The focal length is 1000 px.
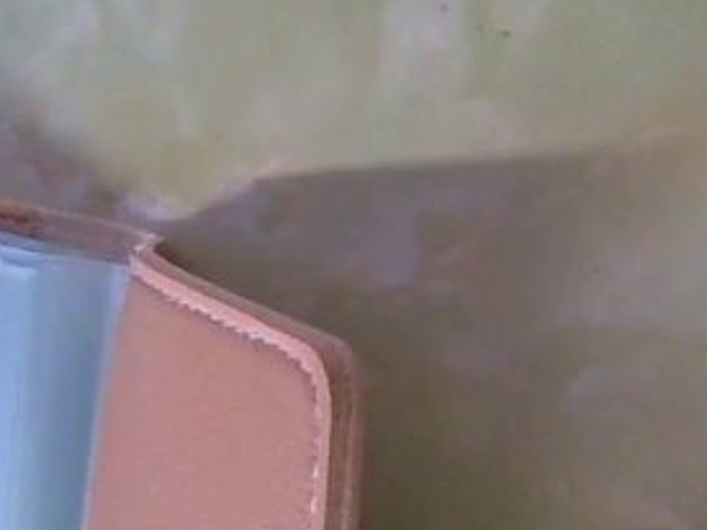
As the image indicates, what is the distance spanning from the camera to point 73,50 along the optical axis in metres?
0.175

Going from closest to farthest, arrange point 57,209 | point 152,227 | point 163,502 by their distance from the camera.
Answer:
point 163,502
point 152,227
point 57,209

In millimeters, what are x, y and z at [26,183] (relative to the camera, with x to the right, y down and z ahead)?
(-56, -13, 185)

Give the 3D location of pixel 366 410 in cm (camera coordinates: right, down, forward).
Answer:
(0.2, 1.8, 12.3)

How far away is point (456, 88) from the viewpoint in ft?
0.381

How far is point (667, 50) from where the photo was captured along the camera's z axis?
97 millimetres

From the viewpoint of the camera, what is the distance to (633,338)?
0.097 meters

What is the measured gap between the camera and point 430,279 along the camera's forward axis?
0.117m

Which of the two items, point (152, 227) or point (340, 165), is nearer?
point (340, 165)

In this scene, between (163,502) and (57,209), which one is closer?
(163,502)

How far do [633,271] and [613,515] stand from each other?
0.081 ft

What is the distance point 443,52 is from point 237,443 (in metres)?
0.050

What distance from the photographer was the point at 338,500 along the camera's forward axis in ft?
0.324

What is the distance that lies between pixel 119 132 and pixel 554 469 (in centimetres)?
9.3

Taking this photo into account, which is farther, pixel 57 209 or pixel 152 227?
pixel 57 209

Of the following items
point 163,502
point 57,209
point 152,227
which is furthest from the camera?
point 57,209

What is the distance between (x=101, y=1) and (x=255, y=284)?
2.35 inches

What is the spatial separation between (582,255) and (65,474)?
82 mm

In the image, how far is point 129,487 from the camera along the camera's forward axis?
4.90 inches

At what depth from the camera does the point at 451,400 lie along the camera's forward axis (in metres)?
0.113

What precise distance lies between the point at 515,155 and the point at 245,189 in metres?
0.045

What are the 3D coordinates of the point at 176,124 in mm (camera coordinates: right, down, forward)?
(-25, -20, 154)

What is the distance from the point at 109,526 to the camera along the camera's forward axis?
0.421 ft
